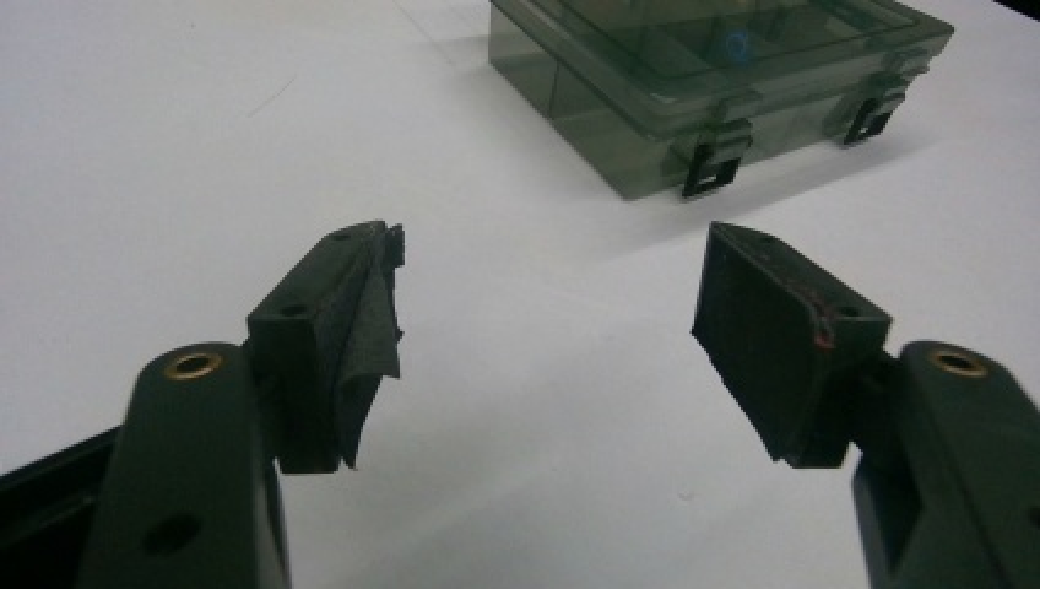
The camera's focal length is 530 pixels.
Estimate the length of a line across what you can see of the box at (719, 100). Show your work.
Actual size ≈ 18.8 cm
Edges: (528, 100), (903, 100)
Size in pixels = 903 - 528 = 375 px
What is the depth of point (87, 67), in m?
0.231
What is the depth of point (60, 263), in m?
0.164
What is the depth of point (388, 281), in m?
0.107
